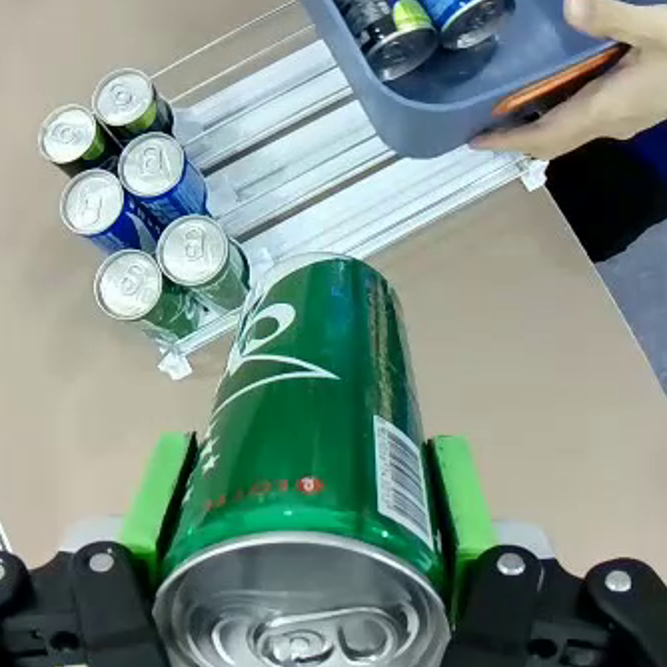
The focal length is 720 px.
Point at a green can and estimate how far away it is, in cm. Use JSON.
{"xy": [302, 586], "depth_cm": 10.0}
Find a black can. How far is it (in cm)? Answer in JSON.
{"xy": [390, 24], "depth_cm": 37.4}
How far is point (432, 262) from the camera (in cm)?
62.7
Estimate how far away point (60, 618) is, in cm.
9.5
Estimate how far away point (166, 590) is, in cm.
10.2
